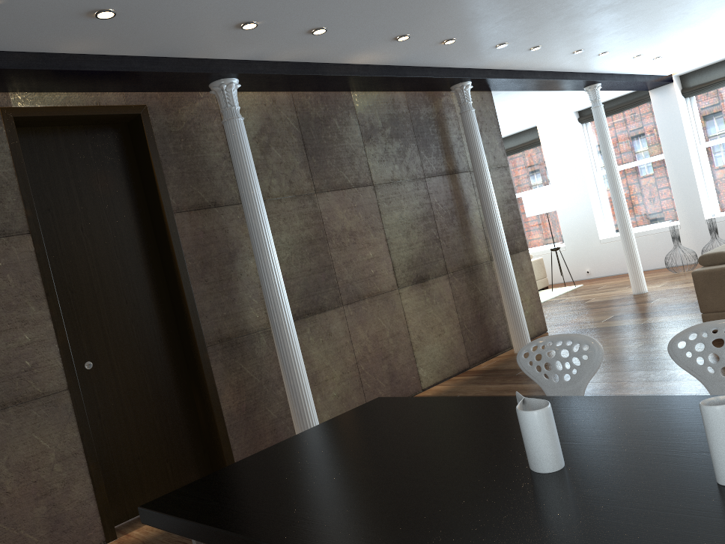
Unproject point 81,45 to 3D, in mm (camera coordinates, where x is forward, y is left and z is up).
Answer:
(3943, 1677, 1350)

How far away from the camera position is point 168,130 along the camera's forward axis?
4881 mm

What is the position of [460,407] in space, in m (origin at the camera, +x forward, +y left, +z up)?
(2.57, -0.38, -0.52)

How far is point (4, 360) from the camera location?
3941mm

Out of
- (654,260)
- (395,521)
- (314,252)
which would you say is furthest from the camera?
(654,260)

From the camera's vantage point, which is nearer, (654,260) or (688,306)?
(688,306)

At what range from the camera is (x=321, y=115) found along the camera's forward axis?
5.92 m

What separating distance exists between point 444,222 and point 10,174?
4.10 meters

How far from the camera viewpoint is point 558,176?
12.2 m

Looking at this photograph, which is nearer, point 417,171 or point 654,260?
point 417,171

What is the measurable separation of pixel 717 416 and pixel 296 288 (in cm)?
426

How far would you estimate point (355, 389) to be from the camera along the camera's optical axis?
573 centimetres

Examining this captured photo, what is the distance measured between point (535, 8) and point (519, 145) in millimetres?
7699

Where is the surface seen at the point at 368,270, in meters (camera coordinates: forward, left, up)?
(6.04, -0.06, 0.02)

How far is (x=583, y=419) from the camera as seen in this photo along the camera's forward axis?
6.81ft

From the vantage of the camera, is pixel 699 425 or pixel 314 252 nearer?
pixel 699 425

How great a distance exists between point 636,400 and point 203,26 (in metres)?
3.33

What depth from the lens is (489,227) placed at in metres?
7.00

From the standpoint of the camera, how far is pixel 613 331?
6964 millimetres

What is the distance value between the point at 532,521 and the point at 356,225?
4.67 metres

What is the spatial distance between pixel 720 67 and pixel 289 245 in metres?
8.26

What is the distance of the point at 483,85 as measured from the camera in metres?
7.28

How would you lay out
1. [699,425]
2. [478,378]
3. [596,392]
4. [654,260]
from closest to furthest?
[699,425], [596,392], [478,378], [654,260]
